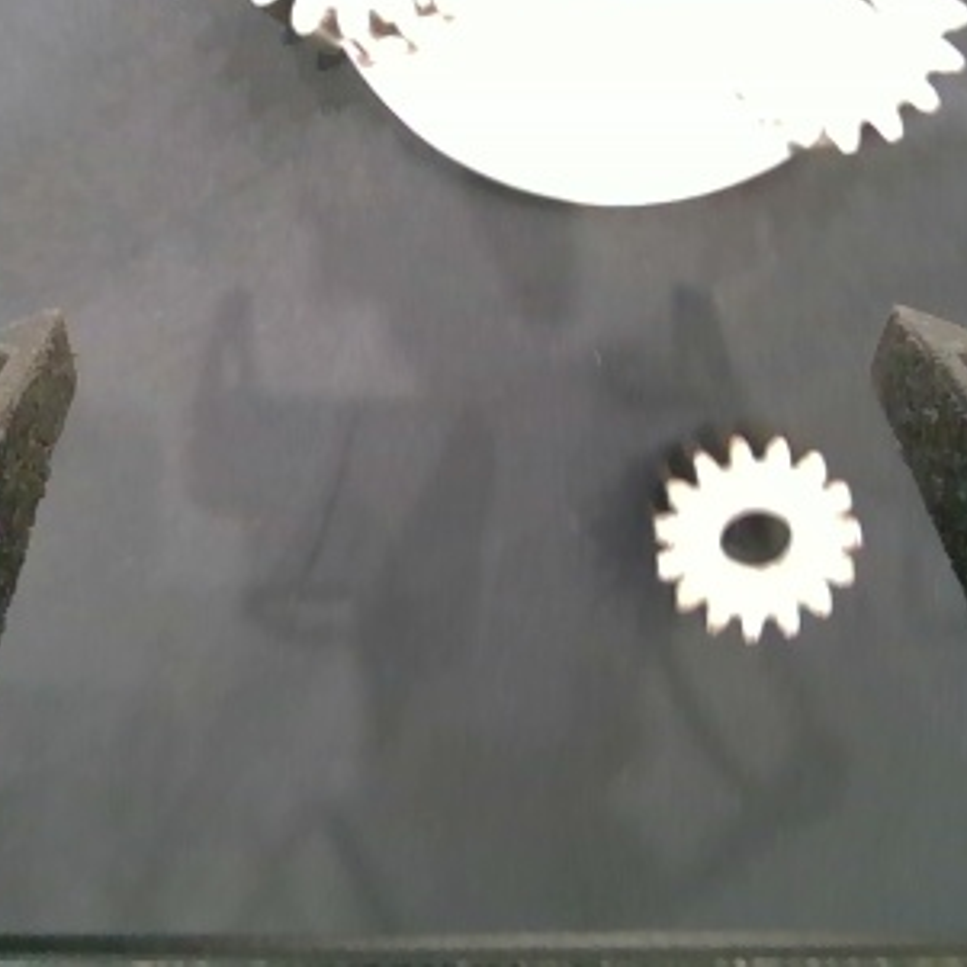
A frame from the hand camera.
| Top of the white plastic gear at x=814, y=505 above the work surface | 2.2 cm |
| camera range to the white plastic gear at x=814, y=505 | 21.5 cm |
